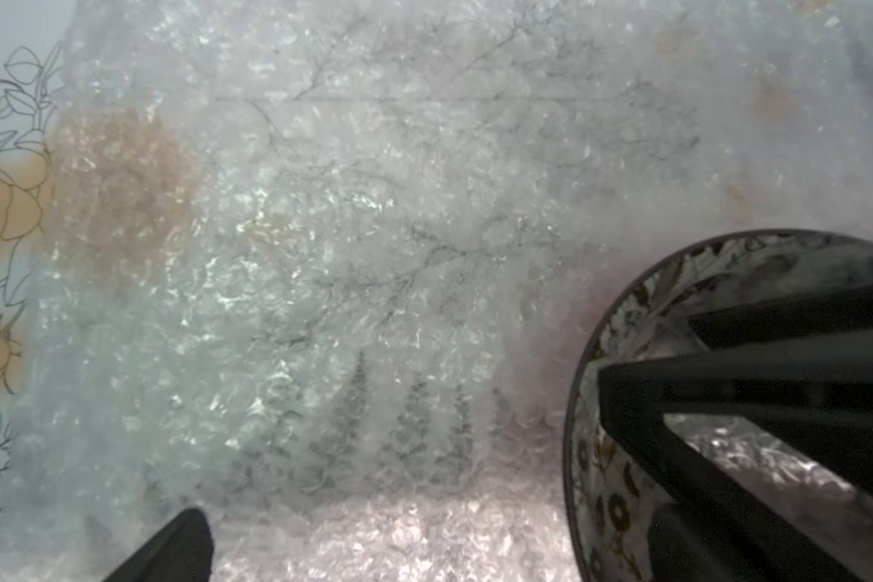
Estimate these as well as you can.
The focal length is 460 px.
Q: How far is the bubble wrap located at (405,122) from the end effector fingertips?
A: around 10 centimeters
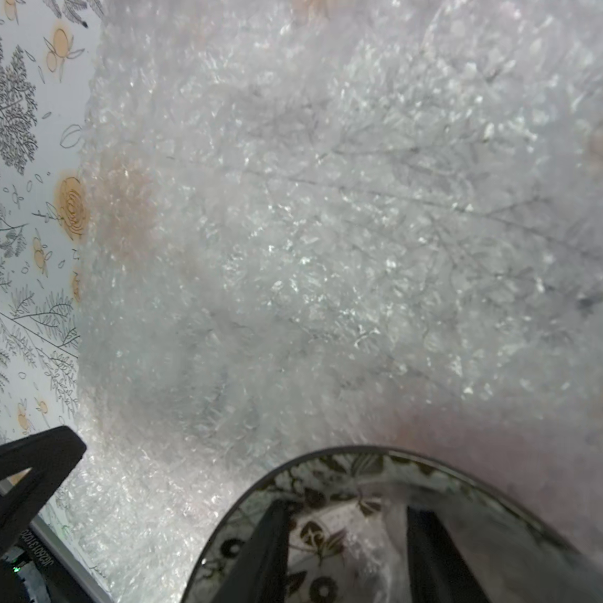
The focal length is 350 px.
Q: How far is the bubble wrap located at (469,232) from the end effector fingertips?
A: around 8 centimeters
